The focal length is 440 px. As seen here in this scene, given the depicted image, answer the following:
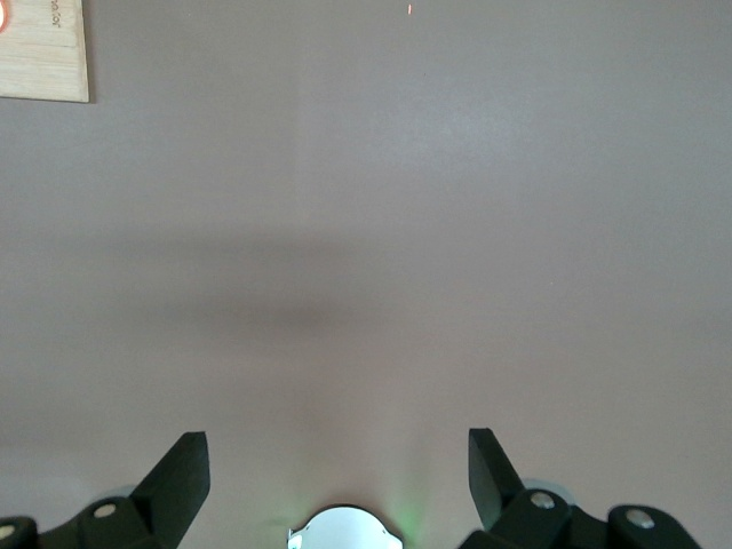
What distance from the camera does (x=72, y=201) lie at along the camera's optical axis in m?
0.61

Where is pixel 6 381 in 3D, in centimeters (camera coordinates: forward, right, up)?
(67.9, -56.1, -16.3)

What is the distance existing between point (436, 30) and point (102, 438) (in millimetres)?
781

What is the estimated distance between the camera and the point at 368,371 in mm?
668

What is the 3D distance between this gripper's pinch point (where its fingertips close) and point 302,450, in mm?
586

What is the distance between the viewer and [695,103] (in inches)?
22.67

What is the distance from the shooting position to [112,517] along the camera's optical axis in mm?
101

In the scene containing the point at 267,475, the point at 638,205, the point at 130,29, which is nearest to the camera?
the point at 130,29

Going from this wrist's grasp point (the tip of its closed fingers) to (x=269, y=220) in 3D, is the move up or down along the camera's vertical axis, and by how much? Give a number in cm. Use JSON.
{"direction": "up", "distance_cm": 13.8}

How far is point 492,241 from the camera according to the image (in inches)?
24.47

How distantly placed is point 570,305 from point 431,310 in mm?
201

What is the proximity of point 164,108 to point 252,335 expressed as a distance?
0.34 meters

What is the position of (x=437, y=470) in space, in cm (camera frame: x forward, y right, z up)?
(70.6, 11.0, -31.1)

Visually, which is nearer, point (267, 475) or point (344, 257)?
point (344, 257)

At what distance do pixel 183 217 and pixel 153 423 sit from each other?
13.09 inches

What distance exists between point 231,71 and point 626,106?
52.0 cm

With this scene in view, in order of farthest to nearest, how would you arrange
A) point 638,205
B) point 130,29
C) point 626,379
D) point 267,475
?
point 267,475 > point 626,379 > point 638,205 > point 130,29

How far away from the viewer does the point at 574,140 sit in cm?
58.8

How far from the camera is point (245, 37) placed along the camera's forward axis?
56.5cm

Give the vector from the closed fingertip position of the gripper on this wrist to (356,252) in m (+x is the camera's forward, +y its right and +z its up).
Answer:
(0.463, -0.007, 0.094)

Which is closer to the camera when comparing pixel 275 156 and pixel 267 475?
pixel 275 156

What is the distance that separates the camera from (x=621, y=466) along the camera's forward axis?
0.70 meters

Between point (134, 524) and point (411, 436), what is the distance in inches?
24.98

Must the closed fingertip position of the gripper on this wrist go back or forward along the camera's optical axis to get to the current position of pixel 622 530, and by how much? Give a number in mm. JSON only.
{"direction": "back", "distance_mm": 72}

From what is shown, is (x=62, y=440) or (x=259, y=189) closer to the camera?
(x=259, y=189)

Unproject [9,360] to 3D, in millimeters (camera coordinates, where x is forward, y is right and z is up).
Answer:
(671, -550, -129)

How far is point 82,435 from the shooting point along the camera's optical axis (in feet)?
2.29
